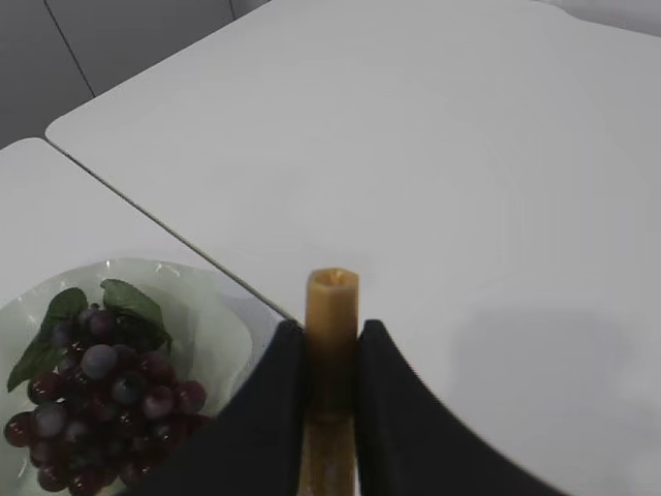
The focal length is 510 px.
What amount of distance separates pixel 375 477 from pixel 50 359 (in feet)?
1.061

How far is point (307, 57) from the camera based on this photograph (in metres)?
0.701

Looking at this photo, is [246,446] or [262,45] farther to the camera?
[262,45]

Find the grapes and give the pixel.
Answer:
(84, 413)

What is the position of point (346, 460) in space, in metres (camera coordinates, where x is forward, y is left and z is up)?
(0.110, -0.003, -0.050)

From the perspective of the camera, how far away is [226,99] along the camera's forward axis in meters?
0.653

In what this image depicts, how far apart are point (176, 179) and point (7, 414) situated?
27.3 centimetres

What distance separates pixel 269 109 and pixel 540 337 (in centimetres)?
41.2

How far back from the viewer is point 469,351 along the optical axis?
14.28 inches

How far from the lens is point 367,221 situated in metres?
0.467

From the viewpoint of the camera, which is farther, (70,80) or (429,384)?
(70,80)

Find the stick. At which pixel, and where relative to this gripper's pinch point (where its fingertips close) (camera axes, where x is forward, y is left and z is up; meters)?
(333,305), offset (-0.018, -0.001, 0.010)

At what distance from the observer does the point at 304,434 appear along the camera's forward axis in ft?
0.352

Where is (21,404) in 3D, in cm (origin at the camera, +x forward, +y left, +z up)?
(36.4, 22.2, -12.5)

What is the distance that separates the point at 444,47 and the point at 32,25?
74.4 centimetres

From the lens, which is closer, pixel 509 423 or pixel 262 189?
pixel 509 423

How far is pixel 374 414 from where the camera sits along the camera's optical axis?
3.28 inches

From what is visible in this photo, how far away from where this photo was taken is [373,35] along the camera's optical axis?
716 mm

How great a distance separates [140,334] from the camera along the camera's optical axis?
0.359 m
